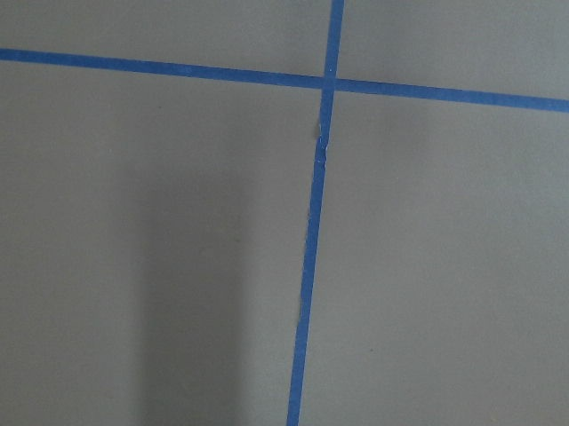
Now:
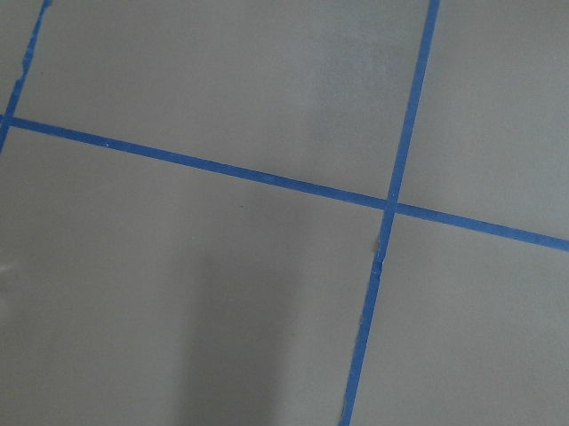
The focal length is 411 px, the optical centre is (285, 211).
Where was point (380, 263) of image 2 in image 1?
[324, 149]
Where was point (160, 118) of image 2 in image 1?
[47, 15]
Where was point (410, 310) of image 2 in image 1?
[361, 196]
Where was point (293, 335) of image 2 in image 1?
[238, 240]
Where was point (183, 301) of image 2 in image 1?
[112, 222]
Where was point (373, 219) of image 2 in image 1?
[311, 101]
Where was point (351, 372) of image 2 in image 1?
[305, 270]
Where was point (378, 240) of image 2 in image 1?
[318, 125]
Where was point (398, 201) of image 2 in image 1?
[337, 76]
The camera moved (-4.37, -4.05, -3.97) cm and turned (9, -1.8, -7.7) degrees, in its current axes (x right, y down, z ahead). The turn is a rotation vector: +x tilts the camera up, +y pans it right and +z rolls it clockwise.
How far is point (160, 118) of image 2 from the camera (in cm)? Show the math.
Same point in image 1: (47, 15)
Lens distortion: small
Corrected for the turn = (47, 15) rotated by (-9, 1.8, 7.7) degrees = (100, 65)
Parallax in x = 100 - 160 = -60 px
Pixels from centre = 100 - 285 = -185 px
Depth = (focal length × move right - pixels from centre × move ahead) / parallax = (411 × (-4.37) - (-185) × (-3.97)) / (-60) = (-1796.07 - 734.45) / (-60) = -2530.52 / (-60) = 42.2 cm
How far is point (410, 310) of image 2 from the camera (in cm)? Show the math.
Same point in image 1: (361, 196)
Lens distortion: small
Corrected for the turn = (361, 196) rotated by (-9, 1.8, 7.7) degrees = (372, 272)
Parallax in x = 372 - 410 = -38 px
Pixels from centre = 372 - 285 = 87 px
Depth = (focal length × move right - pixels from centre × move ahead) / parallax = (411 × (-4.37) - 87 × (-3.97)) / (-38) = (-1796.07 - (-345.39)) / (-38) = -1450.68 / (-38) = 38.2 cm
